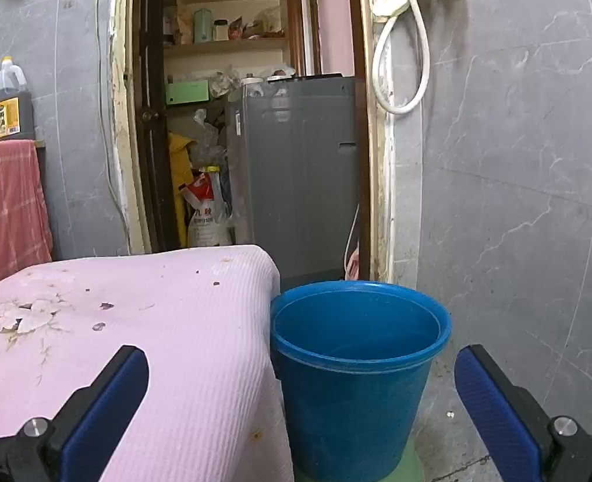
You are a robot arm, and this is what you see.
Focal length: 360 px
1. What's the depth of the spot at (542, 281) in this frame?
23.3 inches
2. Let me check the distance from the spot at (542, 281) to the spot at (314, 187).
36.3 inches
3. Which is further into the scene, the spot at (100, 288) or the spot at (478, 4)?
the spot at (478, 4)
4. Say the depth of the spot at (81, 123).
30.3 inches
